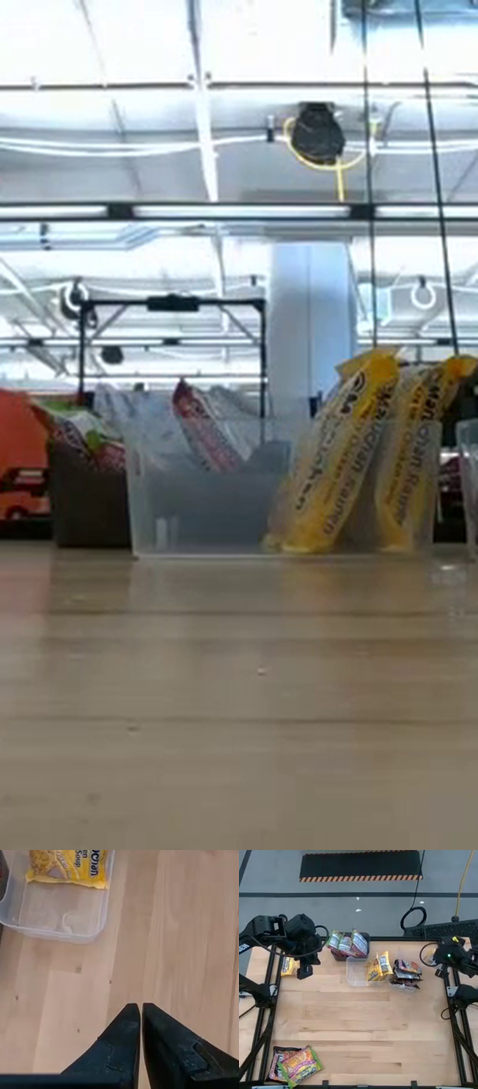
From the viewpoint of this photo, the spot at column 92, row 950 is 42.0 cm away.
The spot at column 34, row 1071 lies at roughly 38.9 cm from the camera.
From where the picture was taken, the spot at column 116, row 900 is about 43.3 cm away.
The spot at column 92, row 950 and the spot at column 136, row 915 sit about 8.6 cm from each other.
